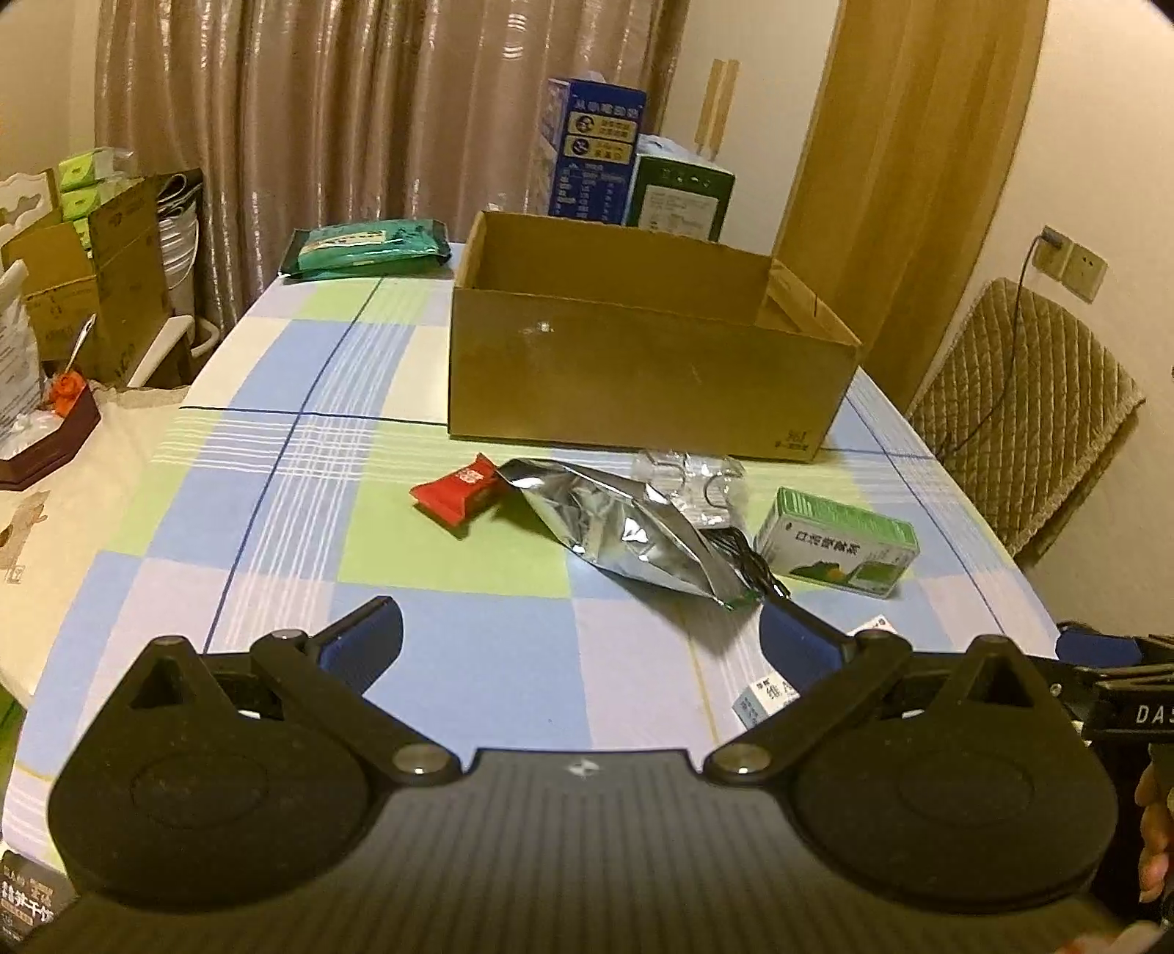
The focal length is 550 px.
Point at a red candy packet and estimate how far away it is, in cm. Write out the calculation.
Position in the image: (454, 498)
Endpoints: (450, 474), (471, 517)
Apparent size = √((471 − 450)² + (517 − 474)²) = 48 px
True size ≈ 3.3 cm
Depth = focal length × true size / apparent size = 550 × 3.3 / 48 = 37.8 cm
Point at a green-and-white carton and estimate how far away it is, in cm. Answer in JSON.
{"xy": [808, 538], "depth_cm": 35.3}
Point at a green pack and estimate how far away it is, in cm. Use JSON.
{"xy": [397, 246], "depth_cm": 61.0}
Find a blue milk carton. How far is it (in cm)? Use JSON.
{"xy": [585, 153], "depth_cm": 54.4}
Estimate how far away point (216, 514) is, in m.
0.323
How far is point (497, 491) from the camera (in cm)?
38.3
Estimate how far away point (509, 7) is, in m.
1.054
